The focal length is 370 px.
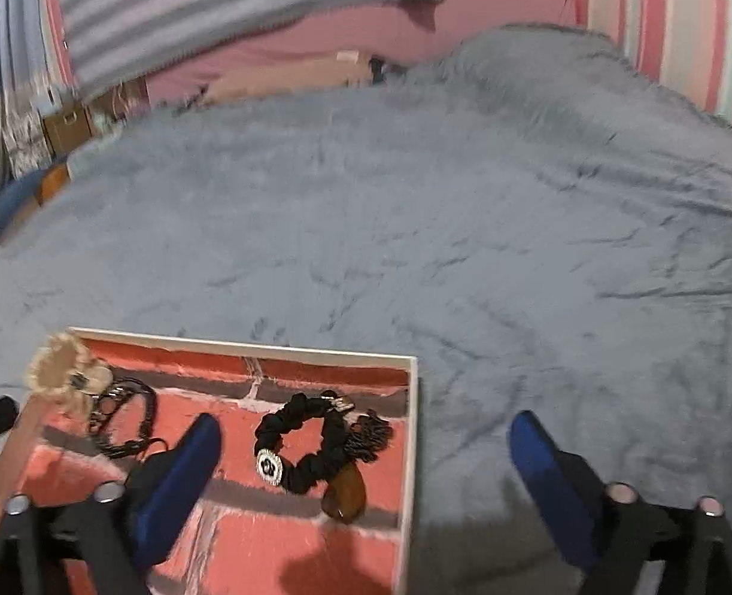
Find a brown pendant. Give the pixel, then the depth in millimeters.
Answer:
(346,494), 197 millimeters

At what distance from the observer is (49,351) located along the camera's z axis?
0.798 ft

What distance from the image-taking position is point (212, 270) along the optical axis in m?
0.378

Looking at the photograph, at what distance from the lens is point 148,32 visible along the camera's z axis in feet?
3.639

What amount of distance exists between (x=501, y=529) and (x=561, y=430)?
3.21 inches

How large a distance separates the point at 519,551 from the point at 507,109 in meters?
0.859

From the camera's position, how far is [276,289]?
13.68 inches

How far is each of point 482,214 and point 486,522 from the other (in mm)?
349

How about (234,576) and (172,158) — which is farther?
(172,158)

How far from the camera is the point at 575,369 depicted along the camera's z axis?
252 millimetres

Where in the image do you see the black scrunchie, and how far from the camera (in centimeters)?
(303, 443), 22.9 centimeters

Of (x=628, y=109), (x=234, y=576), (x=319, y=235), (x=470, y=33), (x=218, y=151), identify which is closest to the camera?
(x=234, y=576)

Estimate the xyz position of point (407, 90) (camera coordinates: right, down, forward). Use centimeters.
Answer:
(12.7, -62.5, 99.0)

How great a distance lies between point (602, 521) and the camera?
0.196 ft

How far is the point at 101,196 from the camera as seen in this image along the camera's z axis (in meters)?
0.624

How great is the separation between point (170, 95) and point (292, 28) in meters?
0.636

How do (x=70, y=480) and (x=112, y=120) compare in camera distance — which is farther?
(x=112, y=120)

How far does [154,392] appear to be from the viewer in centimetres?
25.8

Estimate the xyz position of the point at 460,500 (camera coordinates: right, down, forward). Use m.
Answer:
(0.058, 0.122, 0.196)
